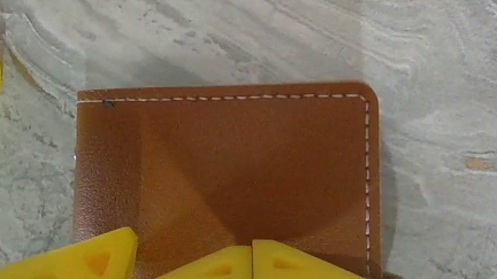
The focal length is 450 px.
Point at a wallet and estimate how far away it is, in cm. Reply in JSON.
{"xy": [211, 170], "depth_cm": 10.4}
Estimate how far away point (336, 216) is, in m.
0.097
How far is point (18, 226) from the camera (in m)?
0.135
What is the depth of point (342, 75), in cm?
11.3
